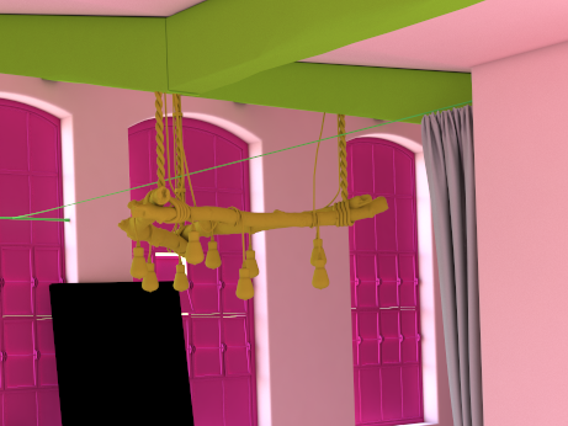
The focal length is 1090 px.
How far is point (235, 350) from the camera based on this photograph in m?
10.2

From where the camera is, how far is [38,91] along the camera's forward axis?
8.80m

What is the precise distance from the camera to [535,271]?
16.0ft

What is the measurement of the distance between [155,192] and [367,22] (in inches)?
95.3

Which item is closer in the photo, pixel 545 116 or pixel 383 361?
pixel 545 116

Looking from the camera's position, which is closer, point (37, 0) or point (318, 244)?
point (37, 0)

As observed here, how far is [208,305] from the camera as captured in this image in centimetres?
1001

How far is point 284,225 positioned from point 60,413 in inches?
123

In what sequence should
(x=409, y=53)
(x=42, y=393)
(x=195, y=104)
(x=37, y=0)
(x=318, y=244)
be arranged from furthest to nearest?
(x=195, y=104) → (x=42, y=393) → (x=318, y=244) → (x=409, y=53) → (x=37, y=0)

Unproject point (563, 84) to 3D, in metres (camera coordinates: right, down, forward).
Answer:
(1.16, -0.53, 4.84)

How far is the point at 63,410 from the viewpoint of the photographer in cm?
841

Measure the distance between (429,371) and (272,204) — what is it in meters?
2.78

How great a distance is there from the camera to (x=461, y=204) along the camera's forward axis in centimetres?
544

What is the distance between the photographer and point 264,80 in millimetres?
6776

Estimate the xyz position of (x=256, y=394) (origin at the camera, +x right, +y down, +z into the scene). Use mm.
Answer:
(-249, 1713, 10261)

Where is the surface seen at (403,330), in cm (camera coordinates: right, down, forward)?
(125, 125, 1171)

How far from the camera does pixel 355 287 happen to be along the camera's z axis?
37.1 ft

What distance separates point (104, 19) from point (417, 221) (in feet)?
26.0

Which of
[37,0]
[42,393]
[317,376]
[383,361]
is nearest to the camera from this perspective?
[37,0]

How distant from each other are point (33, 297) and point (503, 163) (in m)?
4.88

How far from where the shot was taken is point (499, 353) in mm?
4995

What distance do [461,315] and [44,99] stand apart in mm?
4752

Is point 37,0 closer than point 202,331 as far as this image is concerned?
Yes
